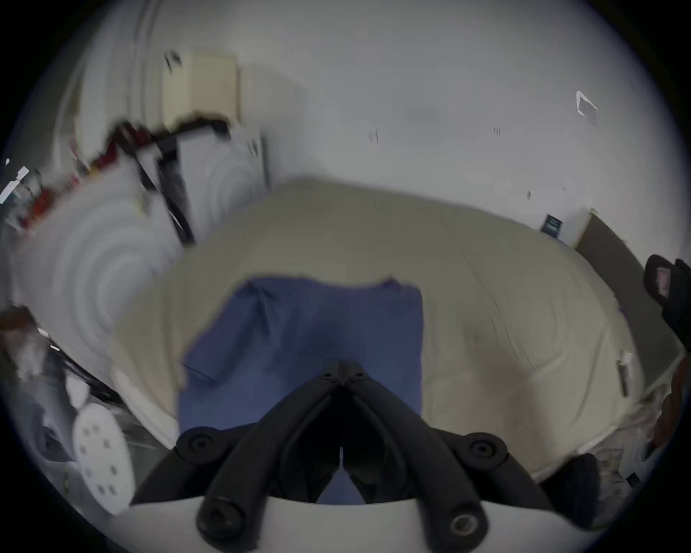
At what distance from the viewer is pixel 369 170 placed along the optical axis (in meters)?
1.027

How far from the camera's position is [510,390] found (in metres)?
0.242

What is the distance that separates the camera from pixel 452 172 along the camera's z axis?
36.16 inches

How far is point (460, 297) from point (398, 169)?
2.858 feet

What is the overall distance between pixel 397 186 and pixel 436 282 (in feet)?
2.701

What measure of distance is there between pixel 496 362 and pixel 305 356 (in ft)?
1.090

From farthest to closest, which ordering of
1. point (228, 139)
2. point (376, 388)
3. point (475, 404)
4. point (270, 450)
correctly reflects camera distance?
point (228, 139) → point (475, 404) → point (376, 388) → point (270, 450)

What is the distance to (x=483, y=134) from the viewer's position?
72.1 cm

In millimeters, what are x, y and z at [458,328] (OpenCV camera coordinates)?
(207, 95, 333)

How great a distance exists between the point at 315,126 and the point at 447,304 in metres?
1.087

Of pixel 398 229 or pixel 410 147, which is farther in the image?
pixel 410 147

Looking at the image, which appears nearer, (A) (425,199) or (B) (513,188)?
(A) (425,199)

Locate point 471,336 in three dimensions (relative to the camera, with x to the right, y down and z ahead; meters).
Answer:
(0.231, 0.109, 0.321)

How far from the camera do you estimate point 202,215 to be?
640 mm

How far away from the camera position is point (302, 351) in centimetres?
28.2

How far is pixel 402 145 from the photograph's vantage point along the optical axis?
893 mm

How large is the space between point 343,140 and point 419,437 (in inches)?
46.71

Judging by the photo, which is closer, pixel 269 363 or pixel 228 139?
pixel 269 363

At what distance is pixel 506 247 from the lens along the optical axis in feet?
1.808

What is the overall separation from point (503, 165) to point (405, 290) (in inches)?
42.17

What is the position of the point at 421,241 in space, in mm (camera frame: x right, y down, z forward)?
(206, -99, 523)

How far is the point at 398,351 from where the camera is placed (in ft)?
0.954

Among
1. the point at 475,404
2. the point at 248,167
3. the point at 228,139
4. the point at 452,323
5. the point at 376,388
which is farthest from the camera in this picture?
the point at 248,167
